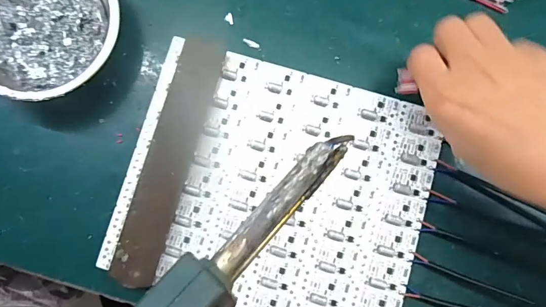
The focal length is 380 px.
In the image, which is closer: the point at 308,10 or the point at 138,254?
the point at 138,254

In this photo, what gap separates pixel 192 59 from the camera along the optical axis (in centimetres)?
30.7

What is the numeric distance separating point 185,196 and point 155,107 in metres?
0.079

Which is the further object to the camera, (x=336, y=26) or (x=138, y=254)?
(x=336, y=26)

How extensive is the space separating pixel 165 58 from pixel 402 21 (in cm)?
20.6

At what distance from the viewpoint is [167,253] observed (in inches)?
11.71

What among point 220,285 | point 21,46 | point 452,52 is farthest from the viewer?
point 21,46

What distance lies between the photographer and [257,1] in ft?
1.100

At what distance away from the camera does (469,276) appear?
0.315 metres

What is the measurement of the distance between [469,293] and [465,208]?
2.53 inches

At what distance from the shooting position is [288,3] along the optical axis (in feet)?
1.111

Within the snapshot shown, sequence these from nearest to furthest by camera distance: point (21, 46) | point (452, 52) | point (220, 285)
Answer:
point (220, 285), point (452, 52), point (21, 46)

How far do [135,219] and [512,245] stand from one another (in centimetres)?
28.9

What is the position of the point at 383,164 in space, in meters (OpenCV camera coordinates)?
(0.088, 0.009, 0.324)

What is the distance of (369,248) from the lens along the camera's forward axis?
1.032 ft

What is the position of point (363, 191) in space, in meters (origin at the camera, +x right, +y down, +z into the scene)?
(0.071, 0.031, 0.319)

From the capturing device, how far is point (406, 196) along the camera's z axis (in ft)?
1.053

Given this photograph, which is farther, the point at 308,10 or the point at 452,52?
the point at 308,10

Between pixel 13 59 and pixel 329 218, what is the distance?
292 mm

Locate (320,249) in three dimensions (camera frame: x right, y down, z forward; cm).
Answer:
(3.6, 7.6, 31.1)

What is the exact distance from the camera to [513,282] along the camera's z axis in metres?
0.314

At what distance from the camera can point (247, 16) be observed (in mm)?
332
